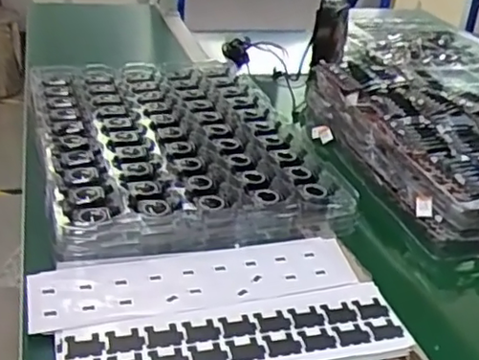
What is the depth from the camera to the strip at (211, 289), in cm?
62.4
